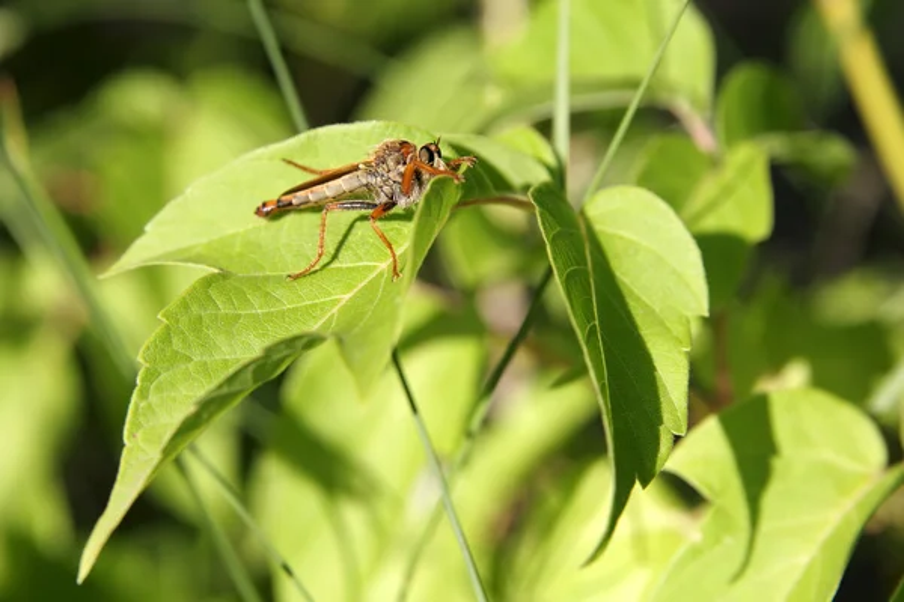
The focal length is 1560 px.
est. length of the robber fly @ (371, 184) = 2.5 centimeters
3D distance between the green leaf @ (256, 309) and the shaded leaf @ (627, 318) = 4.0 centimeters
